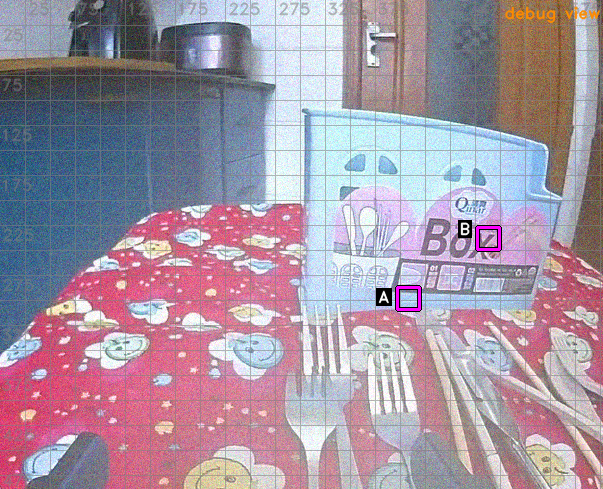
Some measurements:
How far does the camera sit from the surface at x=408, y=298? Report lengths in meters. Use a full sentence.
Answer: As far as I can tell, the surface at x=408, y=298 is 0.259 m from the camera.
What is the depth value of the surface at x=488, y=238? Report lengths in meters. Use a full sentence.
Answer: The distance between the lens and the surface at x=488, y=238 is 0.245 m.
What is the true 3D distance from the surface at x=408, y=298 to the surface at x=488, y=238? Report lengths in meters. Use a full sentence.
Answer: The surface at x=408, y=298 and the surface at x=488, y=238 sit about 0.070 m from each other.
